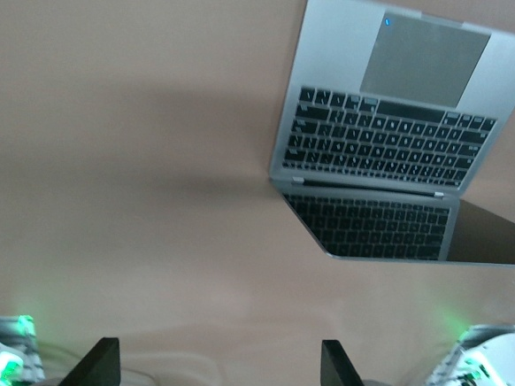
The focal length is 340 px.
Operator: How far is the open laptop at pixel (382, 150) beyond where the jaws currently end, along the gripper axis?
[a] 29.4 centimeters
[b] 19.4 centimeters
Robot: a
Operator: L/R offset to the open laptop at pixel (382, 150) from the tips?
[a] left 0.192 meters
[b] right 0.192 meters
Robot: b
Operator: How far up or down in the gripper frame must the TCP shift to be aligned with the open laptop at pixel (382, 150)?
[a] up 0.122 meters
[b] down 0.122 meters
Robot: a
